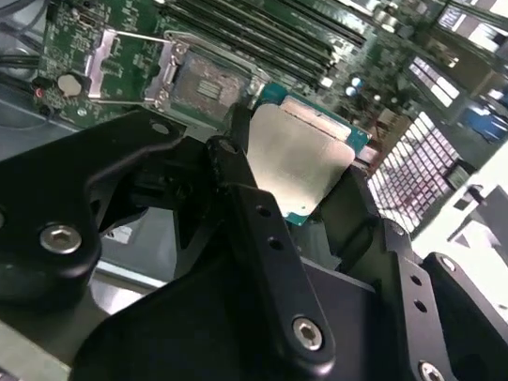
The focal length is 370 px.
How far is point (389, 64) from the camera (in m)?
0.324
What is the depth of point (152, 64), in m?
0.325
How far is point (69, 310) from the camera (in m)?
0.062
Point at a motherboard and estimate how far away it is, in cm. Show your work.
Location: (180, 33)
Opposite edges: (44, 38), (413, 38)
Apparent size = 413 - 44 = 369 px
Actual size: about 31.3 cm
Depth = focal length * actual size / apparent size = 370 * 31.3 / 369 = 31.4 cm
